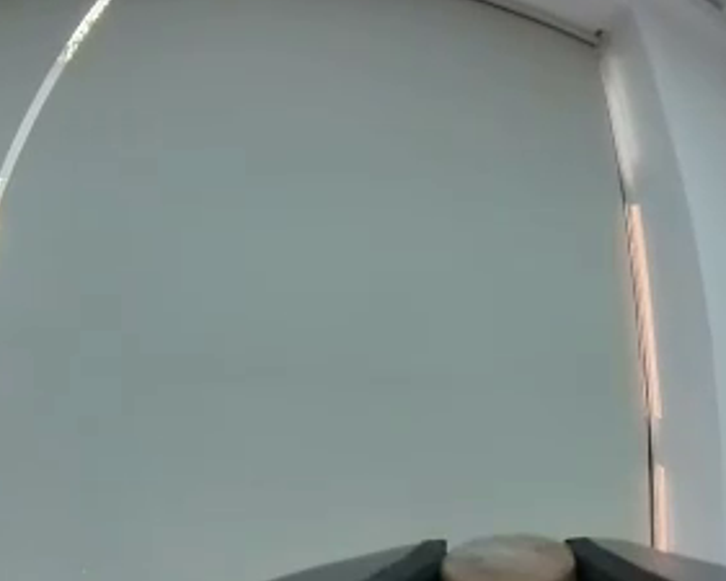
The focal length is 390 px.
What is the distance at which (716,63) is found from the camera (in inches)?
47.01

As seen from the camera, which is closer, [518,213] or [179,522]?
[179,522]

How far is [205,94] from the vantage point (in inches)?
40.41

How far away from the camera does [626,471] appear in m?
0.80

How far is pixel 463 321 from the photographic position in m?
0.89

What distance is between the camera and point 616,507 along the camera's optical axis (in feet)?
2.50

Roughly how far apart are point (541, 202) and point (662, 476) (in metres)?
0.88

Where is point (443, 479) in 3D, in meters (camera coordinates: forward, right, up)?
(0.766, 0.155, -0.404)

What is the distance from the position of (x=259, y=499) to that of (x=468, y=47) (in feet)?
4.62

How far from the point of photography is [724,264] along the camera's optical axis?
792 millimetres

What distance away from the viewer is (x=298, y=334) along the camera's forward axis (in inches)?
33.29

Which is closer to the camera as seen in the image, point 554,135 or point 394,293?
point 394,293

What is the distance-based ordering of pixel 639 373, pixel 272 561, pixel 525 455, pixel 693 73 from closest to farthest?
pixel 272 561 → pixel 525 455 → pixel 639 373 → pixel 693 73

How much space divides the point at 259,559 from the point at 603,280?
110.5 centimetres

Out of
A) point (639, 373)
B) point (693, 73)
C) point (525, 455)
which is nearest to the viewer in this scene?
point (525, 455)

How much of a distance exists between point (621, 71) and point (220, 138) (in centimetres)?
139.3

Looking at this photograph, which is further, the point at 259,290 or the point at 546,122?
the point at 546,122

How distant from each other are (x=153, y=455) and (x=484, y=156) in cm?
106.8

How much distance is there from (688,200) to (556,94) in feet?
1.98

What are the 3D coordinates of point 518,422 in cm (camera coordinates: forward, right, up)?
(82.0, 34.9, -30.6)

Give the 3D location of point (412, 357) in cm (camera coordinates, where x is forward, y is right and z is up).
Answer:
(85.0, 10.3, -14.6)

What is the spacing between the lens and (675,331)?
0.84 metres

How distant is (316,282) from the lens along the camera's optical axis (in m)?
0.89
